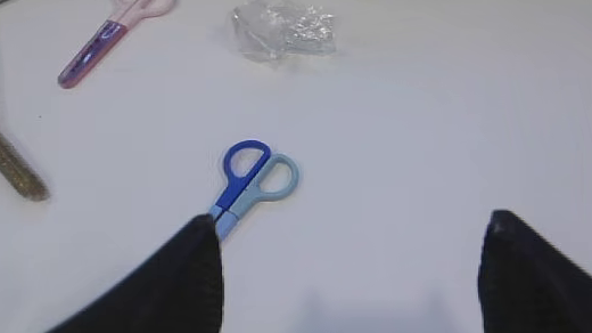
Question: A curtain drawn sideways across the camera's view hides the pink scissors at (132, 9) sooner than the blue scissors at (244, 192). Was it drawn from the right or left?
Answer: left

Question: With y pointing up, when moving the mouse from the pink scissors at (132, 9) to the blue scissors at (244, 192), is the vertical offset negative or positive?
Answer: negative

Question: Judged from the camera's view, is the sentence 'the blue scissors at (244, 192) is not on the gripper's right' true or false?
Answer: true

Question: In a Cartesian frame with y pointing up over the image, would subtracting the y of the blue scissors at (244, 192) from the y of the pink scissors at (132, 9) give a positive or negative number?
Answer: positive

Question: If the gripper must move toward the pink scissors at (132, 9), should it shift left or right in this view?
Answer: left

